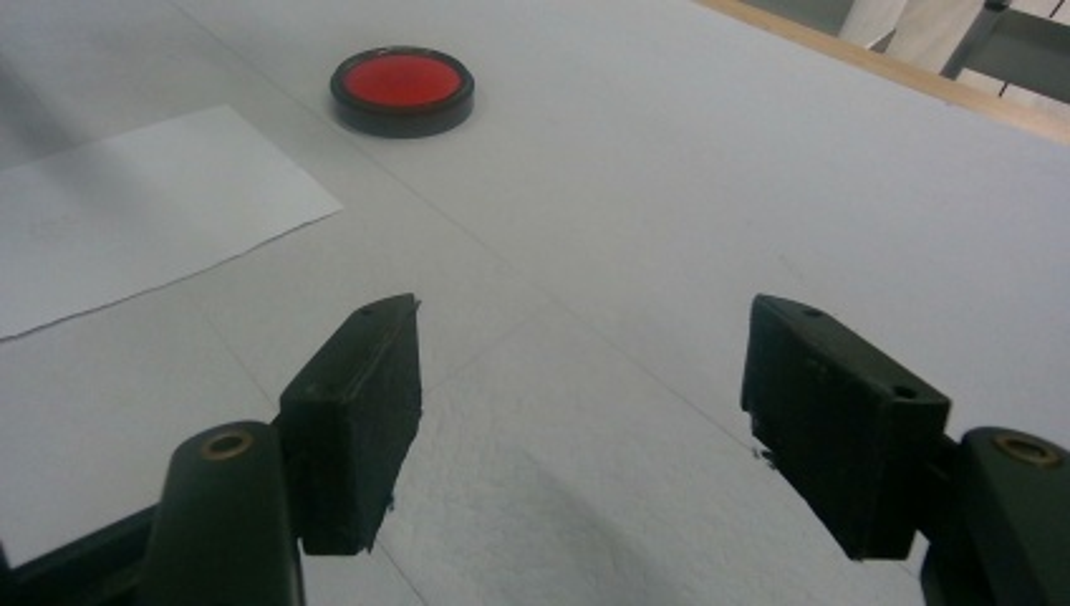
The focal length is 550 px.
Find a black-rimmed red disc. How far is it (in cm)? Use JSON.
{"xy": [402, 87], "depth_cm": 26.2}
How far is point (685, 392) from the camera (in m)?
0.171
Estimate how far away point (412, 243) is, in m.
0.207
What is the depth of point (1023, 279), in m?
0.221
